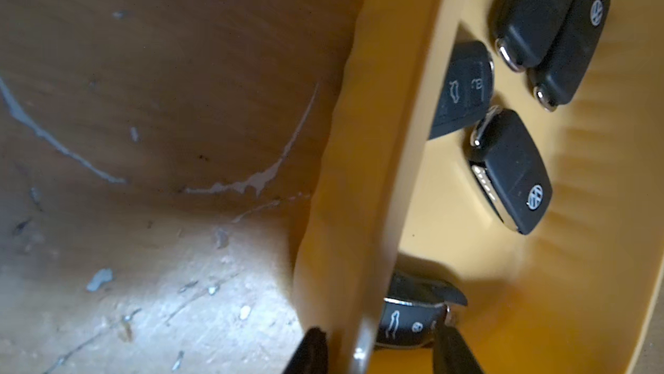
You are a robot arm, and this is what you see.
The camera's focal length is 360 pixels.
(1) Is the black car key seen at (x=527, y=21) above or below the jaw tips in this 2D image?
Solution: Above.
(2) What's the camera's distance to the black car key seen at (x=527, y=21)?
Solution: About 6.3 in.
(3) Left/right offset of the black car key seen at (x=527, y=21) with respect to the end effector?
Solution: 2.7 in to the right.
